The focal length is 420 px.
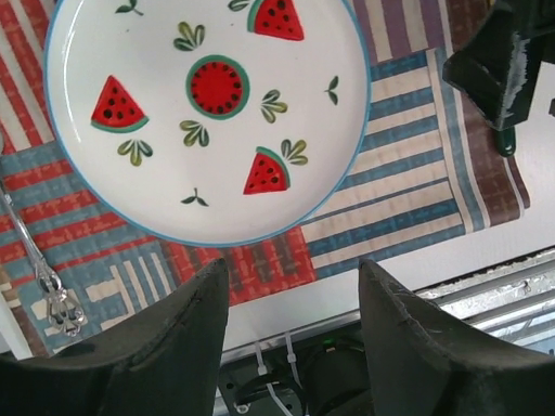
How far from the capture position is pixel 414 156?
1.041ft

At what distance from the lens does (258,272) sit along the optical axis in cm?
33.0

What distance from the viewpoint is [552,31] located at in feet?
0.66

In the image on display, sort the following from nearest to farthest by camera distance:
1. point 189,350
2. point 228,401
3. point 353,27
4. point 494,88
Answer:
1. point 189,350
2. point 494,88
3. point 353,27
4. point 228,401

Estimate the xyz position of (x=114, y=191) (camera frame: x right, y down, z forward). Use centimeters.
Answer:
(-11.1, -1.1, 29.3)

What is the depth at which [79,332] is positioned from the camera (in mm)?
328

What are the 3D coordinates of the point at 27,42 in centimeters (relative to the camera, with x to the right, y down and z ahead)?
(-15.9, -10.5, 27.6)

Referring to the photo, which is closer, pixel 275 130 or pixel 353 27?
pixel 353 27

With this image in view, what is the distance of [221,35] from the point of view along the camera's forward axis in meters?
0.28

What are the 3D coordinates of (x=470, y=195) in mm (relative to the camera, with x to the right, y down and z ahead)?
(151, -10, 323)

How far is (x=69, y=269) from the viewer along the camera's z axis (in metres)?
0.32

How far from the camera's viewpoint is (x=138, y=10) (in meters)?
0.27

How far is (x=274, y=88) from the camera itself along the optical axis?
28.9cm

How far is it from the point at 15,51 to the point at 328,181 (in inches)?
8.69

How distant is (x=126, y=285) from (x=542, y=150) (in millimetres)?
343

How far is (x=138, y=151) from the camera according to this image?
29.4cm

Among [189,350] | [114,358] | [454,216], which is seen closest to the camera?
[114,358]

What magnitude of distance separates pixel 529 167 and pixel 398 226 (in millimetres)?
118

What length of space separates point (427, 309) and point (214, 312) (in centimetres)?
5.9

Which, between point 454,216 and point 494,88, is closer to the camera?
point 494,88

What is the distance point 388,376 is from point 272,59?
0.765ft

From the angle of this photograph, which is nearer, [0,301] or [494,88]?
[494,88]

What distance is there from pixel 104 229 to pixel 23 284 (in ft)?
0.23
